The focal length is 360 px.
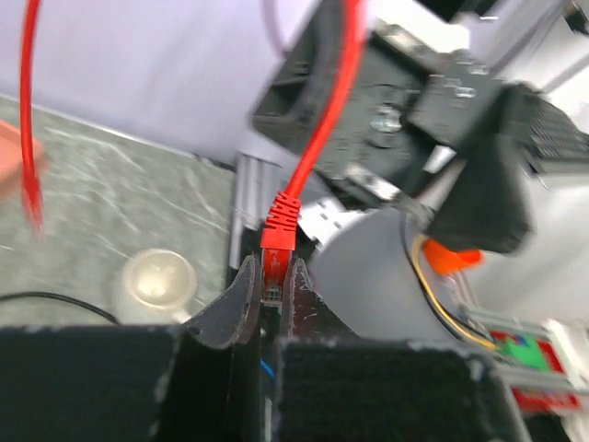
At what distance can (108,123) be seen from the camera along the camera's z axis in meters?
0.67

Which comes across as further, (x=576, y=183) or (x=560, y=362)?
(x=560, y=362)

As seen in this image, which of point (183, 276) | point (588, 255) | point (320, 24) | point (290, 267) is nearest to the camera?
point (290, 267)

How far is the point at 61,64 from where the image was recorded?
573 mm

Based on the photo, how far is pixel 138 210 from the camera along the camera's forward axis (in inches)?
22.01

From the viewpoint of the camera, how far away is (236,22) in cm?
54.0

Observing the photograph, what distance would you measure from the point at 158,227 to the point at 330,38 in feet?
1.52

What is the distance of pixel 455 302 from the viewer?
30.90 inches

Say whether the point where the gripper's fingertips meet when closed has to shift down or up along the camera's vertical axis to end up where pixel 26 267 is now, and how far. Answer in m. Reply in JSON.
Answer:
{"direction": "down", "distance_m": 0.037}

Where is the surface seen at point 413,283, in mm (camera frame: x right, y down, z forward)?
(252, 125, 754)

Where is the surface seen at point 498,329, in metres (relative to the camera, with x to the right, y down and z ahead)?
(0.449, 0.232, 0.781)

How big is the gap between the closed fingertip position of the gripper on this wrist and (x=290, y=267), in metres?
0.02

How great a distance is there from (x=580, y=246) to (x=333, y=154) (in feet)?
4.66

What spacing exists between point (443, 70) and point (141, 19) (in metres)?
0.50

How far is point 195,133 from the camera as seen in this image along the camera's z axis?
697mm

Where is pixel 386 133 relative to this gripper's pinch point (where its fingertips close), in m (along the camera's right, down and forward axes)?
(0.059, -0.069, 0.056)

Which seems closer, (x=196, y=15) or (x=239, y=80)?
(x=196, y=15)

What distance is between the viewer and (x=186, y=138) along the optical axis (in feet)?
2.31

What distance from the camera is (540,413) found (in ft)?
2.52

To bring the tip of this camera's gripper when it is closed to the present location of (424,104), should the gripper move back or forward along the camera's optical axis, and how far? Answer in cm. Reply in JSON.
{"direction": "forward", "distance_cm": 5.2}

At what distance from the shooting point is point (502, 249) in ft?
0.45

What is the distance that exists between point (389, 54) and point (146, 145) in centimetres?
54.4

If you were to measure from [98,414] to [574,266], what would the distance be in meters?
1.69

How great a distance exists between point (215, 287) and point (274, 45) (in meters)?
0.39

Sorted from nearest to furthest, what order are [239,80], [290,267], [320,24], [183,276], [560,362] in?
[290,267] → [320,24] → [183,276] → [239,80] → [560,362]

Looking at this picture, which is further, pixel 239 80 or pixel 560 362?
pixel 560 362

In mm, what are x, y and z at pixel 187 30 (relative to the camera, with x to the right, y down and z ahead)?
(-162, -294, 545)
